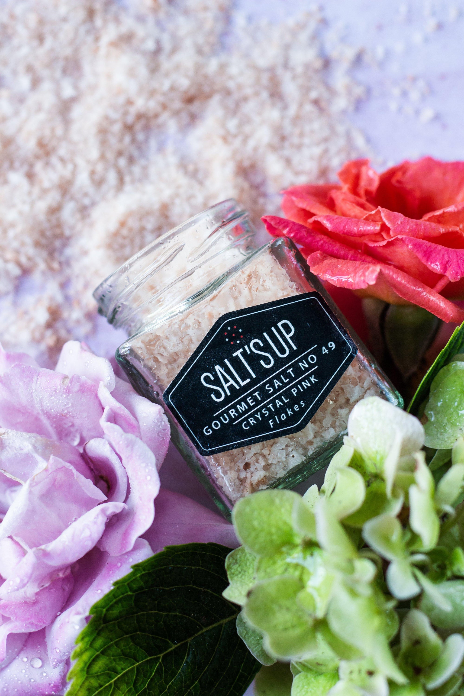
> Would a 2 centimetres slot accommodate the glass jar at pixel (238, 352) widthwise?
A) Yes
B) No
B) No
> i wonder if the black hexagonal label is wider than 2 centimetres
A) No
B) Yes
B) Yes
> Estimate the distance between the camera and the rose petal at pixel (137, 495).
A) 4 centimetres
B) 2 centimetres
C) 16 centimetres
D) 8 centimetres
C) 16 centimetres
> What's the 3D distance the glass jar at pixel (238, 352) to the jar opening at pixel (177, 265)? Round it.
3 centimetres
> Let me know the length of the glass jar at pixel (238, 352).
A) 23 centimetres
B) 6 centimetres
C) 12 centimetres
B) 6 centimetres
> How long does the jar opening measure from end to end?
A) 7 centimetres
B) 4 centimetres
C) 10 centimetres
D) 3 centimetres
B) 4 centimetres
